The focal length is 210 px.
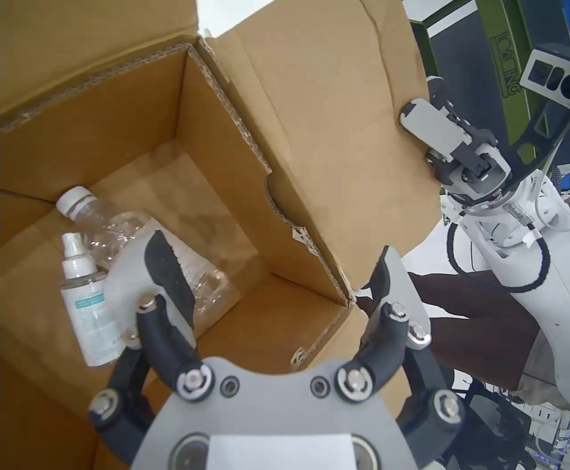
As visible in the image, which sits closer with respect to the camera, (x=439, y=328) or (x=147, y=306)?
(x=147, y=306)

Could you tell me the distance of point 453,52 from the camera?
805 millimetres

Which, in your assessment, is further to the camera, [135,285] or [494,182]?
[494,182]

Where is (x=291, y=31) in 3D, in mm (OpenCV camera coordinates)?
(8, -126, 123)

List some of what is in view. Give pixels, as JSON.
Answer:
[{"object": "spray bottle", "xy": [85, 294]}, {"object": "clear bottle", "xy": [129, 231]}, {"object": "box", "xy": [214, 147]}]

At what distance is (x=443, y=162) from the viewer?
6.72 inches

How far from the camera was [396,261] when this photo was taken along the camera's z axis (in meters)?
0.102

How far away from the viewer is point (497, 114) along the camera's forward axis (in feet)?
2.508

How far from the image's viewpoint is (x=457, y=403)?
0.060 meters

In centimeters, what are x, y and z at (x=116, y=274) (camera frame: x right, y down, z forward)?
(-6.2, 1.4, 8.0)

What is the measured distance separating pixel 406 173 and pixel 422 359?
0.523 ft

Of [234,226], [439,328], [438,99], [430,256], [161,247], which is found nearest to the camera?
[161,247]

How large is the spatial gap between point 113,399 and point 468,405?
1.743 meters

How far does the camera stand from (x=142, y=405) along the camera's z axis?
66mm

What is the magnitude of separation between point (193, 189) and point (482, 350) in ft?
3.006

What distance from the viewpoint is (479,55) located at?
713mm

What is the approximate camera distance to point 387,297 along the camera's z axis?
0.288 ft

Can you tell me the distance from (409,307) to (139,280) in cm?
10.7
